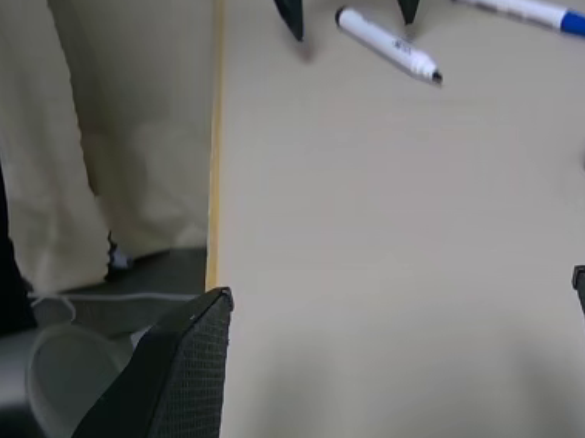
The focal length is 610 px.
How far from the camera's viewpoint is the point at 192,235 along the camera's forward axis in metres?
1.337

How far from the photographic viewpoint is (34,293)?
49.65 inches

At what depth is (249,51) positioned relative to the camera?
1.284 feet

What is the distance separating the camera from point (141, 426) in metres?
0.086

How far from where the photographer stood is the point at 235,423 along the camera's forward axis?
186mm

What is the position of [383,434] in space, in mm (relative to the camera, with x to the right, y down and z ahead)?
(28, 66, 179)

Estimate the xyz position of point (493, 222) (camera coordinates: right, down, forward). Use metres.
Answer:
(0.085, 0.002, 0.250)

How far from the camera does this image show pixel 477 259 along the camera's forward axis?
0.233m

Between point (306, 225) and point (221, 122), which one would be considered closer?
point (306, 225)

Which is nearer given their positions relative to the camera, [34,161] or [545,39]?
[545,39]

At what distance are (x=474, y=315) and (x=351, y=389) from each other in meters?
0.055

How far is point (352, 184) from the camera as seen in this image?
0.276 metres

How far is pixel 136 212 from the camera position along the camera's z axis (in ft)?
4.233

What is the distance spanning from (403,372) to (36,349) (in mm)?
185

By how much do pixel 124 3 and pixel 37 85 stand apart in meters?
0.198

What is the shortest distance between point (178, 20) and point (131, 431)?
110.3cm

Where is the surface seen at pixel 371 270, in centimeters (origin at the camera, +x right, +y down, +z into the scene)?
(3.1, 2.0, 23.3)

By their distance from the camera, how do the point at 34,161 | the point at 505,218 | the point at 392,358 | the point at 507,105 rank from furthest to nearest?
the point at 34,161
the point at 507,105
the point at 505,218
the point at 392,358

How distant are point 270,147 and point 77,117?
0.902 m

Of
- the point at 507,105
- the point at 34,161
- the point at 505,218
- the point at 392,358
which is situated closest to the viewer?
the point at 392,358

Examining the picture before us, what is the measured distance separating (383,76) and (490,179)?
0.362ft

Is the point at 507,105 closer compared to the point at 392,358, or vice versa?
the point at 392,358

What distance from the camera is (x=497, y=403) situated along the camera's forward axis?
7.23 inches
